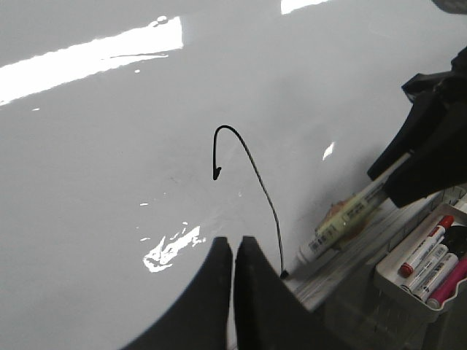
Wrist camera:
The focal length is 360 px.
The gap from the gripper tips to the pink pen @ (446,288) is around 43.9 centimetres.
